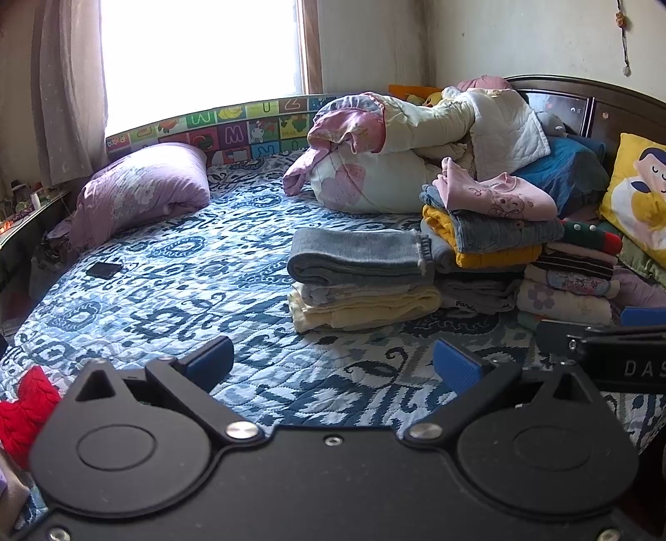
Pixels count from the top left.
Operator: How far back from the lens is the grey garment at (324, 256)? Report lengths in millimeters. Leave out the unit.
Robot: 504
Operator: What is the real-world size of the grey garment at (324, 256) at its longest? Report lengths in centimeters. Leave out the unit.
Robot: 24.5
